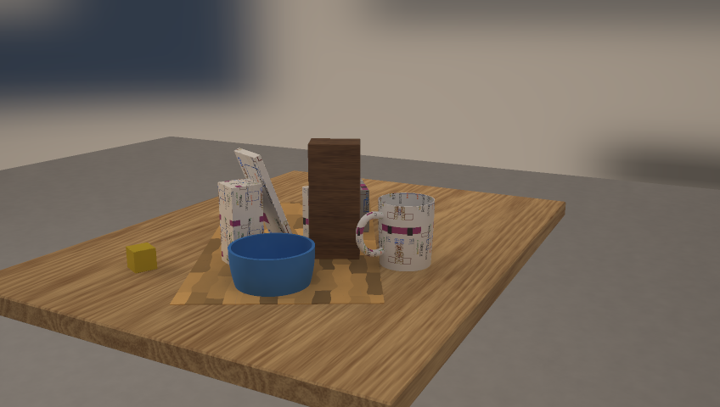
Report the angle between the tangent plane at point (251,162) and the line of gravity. 20°.
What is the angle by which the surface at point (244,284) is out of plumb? 11°.
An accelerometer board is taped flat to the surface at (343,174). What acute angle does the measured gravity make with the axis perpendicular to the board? 90°.
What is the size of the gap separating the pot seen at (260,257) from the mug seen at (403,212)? 6.0 centimeters.
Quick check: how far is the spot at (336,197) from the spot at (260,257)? 13.5 centimeters.
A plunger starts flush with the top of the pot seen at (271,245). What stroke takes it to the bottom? 4.5 centimeters.
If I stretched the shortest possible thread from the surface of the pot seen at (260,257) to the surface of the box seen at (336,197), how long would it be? 4.3 centimeters.
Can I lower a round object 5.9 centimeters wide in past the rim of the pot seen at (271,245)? Yes.
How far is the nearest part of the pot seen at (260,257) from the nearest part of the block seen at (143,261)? 11.9 centimeters.
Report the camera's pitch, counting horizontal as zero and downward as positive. 15°.
